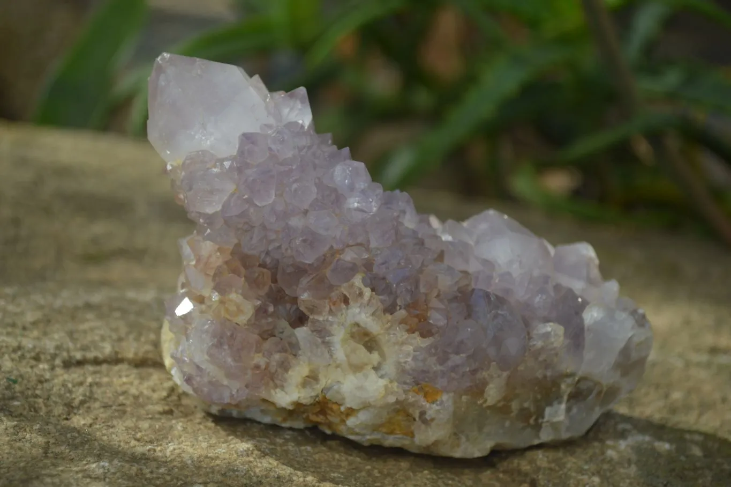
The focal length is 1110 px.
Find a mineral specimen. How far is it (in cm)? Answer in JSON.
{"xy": [370, 288], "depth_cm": 23.6}
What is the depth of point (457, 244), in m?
0.256
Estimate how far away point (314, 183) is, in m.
0.239
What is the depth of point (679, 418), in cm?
27.9
